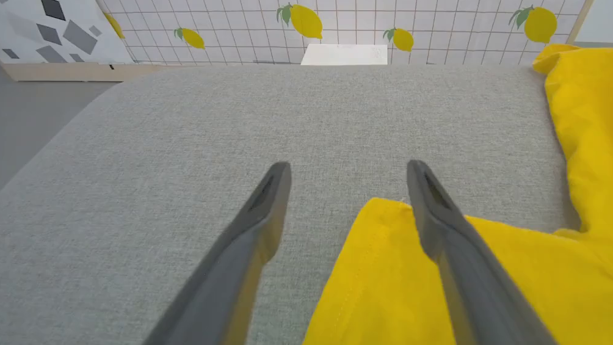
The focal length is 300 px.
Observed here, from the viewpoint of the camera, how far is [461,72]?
28.3cm

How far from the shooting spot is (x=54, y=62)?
100.8 cm

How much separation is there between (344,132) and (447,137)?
0.078m

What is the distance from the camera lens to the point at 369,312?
0.465 feet

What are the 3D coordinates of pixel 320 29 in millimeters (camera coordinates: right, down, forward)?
(37, -376, 756)

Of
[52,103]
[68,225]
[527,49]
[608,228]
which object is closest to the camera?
[608,228]

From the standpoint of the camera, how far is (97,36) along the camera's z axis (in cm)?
89.6

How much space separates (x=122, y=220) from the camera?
0.682ft

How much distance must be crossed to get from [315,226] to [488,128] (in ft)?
0.500

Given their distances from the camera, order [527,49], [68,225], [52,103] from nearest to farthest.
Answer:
[68,225] < [527,49] < [52,103]

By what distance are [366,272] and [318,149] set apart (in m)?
0.099

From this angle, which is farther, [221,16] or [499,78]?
[221,16]

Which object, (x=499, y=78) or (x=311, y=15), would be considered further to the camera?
(x=311, y=15)

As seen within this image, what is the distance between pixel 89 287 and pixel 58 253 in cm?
4.1

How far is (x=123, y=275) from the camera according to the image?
0.182 m

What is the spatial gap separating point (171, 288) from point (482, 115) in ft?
0.808

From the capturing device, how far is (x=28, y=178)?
26.4 cm

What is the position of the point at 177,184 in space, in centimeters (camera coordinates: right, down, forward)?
(-9.0, 0.7, 22.0)

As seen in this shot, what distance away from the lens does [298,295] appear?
157mm

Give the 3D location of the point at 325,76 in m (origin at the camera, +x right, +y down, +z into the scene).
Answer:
(0.020, -0.100, 0.303)

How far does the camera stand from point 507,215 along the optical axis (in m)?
0.163

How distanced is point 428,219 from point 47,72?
1381mm

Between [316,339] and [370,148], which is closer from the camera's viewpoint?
[316,339]
